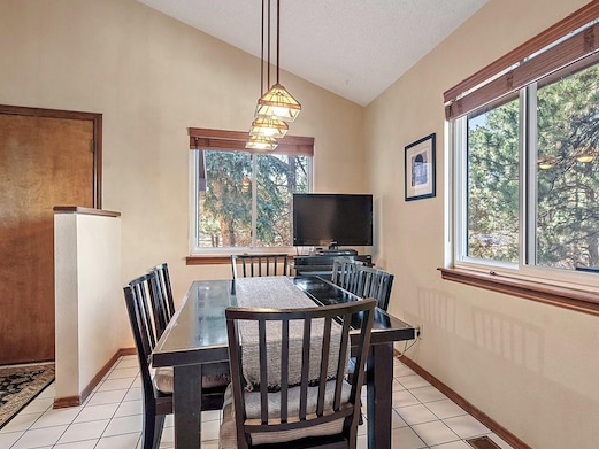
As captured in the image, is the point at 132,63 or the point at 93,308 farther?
the point at 132,63

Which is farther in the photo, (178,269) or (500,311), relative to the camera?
(178,269)

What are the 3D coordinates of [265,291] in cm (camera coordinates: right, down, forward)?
(-22, 42, 215)

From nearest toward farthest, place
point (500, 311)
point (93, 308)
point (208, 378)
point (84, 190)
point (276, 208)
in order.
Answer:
point (208, 378) < point (500, 311) < point (93, 308) < point (84, 190) < point (276, 208)

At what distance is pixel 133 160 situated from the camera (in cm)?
328

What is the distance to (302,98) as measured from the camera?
147 inches

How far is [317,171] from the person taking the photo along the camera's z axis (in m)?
3.80

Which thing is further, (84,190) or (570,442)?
(84,190)

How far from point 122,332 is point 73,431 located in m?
1.30

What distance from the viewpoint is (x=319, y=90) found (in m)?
3.79

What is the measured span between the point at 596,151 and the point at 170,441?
2.68 m

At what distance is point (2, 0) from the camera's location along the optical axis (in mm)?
3019

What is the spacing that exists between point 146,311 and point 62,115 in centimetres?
246

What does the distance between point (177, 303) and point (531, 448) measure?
9.68 feet

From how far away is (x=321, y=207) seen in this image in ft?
11.4

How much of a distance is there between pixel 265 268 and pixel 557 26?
9.33 ft

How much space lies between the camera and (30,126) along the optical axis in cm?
306

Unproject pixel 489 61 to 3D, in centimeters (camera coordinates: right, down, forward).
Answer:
(116, -99, 212)

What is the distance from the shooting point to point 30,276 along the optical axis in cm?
303

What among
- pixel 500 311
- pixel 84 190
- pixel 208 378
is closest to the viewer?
pixel 208 378

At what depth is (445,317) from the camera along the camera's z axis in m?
2.53

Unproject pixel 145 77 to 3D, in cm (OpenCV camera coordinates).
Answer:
(-148, -141, 332)

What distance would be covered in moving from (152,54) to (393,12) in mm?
2288
